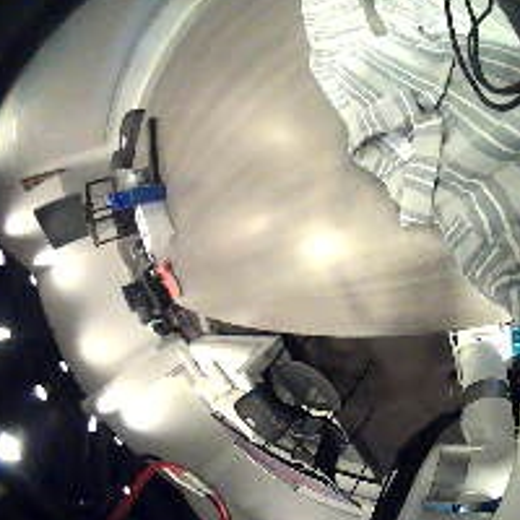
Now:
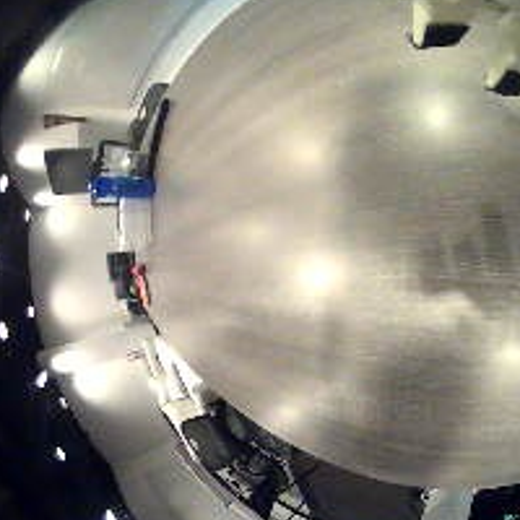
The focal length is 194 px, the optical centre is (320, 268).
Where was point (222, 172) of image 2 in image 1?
[229, 148]
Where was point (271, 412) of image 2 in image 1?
[306, 308]
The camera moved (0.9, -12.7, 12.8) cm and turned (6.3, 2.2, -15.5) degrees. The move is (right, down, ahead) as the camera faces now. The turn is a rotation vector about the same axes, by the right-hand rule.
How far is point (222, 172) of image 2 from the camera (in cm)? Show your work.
In image 1: (229, 148)
Lens distortion: too large to triangulate
Depth ≈ 27.0 cm
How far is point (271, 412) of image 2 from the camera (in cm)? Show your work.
In image 1: (306, 308)
Lens distortion: too large to triangulate
Depth ≈ 28.3 cm
